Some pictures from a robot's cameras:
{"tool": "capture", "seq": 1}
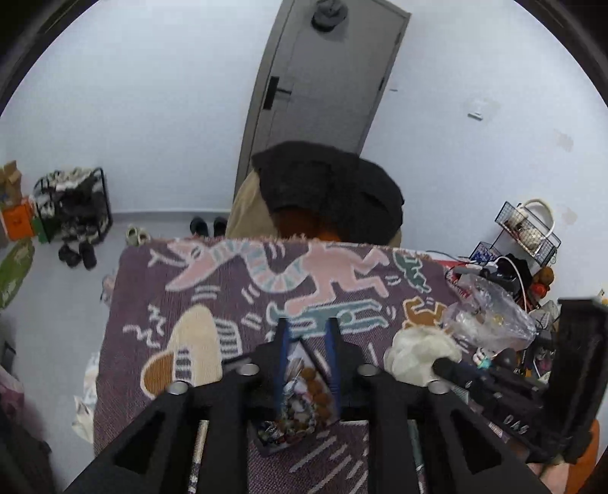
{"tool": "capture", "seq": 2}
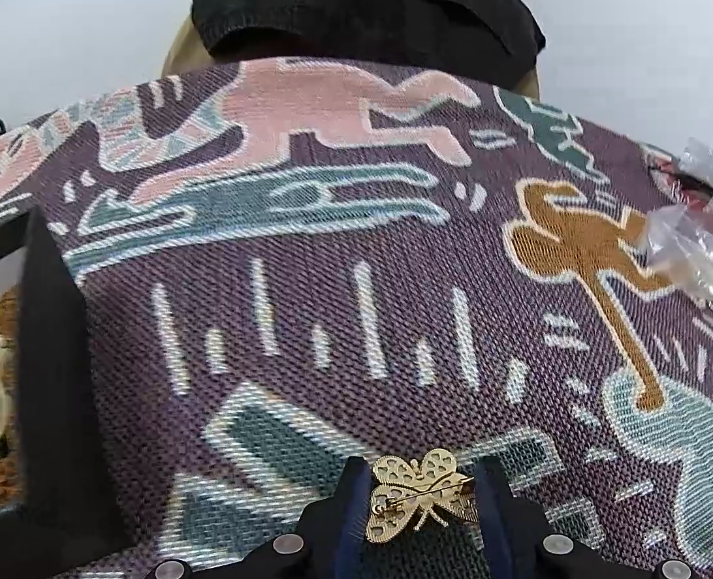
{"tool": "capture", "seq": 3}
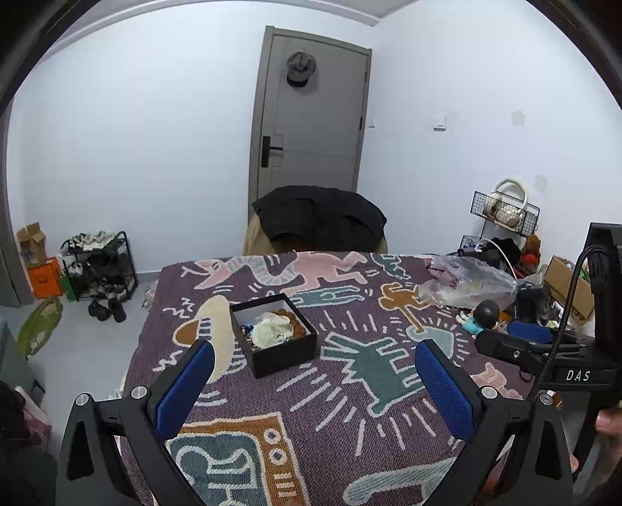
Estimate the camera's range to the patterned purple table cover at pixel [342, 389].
32.2 centimeters
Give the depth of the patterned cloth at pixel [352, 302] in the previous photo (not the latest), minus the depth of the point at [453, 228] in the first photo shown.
-79.5 centimeters
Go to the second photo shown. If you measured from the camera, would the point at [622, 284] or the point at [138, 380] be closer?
The point at [138, 380]
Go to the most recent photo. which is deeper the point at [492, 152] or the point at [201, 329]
The point at [492, 152]
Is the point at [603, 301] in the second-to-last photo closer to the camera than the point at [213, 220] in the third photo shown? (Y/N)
Y
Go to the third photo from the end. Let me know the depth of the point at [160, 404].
5.5 centimeters
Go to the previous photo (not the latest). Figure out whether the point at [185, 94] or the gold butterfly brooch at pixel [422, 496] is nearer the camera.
The gold butterfly brooch at pixel [422, 496]
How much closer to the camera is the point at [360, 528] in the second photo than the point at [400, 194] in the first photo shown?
63.0 centimeters
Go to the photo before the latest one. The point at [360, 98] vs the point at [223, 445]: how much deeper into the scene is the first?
17.2 centimeters
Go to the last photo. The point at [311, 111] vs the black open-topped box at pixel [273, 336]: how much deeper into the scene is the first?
115.3 centimeters
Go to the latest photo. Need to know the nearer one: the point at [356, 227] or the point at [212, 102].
The point at [356, 227]
